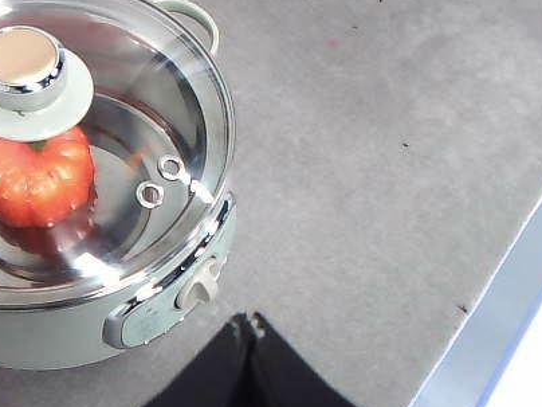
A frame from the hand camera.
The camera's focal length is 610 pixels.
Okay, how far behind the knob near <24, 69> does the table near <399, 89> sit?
29 cm
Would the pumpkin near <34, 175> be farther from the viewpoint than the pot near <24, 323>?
Yes
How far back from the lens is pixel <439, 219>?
55 cm
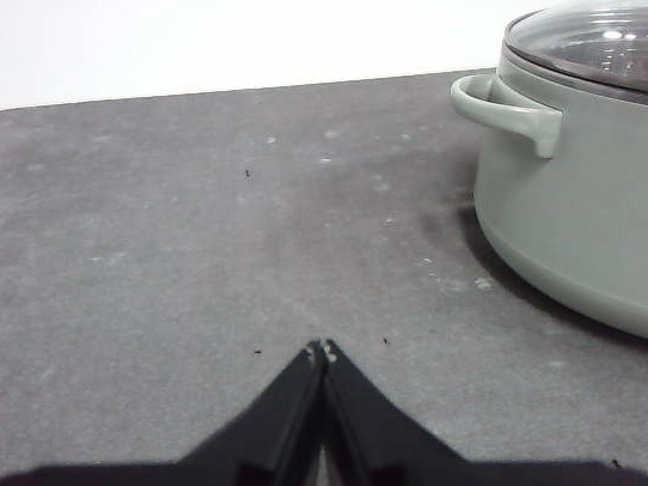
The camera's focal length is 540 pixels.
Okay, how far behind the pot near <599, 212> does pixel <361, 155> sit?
28 cm
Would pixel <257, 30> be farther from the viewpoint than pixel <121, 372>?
Yes
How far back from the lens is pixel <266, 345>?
31 cm
